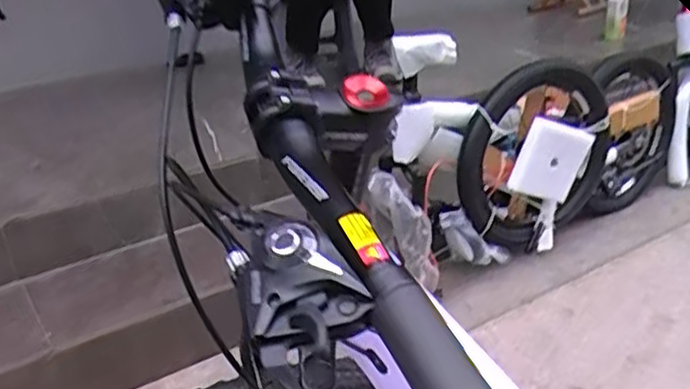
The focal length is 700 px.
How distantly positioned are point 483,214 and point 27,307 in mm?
964

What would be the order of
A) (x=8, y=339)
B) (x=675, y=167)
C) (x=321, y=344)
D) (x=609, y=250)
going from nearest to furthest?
(x=321, y=344)
(x=8, y=339)
(x=609, y=250)
(x=675, y=167)

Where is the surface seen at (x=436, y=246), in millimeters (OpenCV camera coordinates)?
(204, 114, 1558)

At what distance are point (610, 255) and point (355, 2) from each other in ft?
2.943

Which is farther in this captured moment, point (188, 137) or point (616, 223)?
point (616, 223)

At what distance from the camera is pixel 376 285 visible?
32.8 centimetres

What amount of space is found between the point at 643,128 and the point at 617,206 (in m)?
0.238

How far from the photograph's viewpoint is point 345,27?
1.883 meters

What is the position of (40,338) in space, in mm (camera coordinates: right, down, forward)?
(-578, 273, 1335)

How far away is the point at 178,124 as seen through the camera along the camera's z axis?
1.528ft

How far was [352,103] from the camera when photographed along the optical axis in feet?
1.499

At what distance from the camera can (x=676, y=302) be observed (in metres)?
1.480

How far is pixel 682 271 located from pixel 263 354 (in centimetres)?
147.4

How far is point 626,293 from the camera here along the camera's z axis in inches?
59.26

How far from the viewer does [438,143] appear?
1409mm

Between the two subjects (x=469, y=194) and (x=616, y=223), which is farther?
(x=616, y=223)

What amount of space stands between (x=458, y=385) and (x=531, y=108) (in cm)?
123.2

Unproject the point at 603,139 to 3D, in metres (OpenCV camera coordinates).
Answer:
(0.578, -0.123, 1.571)

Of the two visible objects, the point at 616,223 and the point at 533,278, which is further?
the point at 616,223

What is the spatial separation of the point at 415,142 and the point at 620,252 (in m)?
0.619

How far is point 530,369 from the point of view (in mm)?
1341

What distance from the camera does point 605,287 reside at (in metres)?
1.525

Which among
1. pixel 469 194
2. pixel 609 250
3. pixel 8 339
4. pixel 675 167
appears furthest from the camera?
pixel 675 167
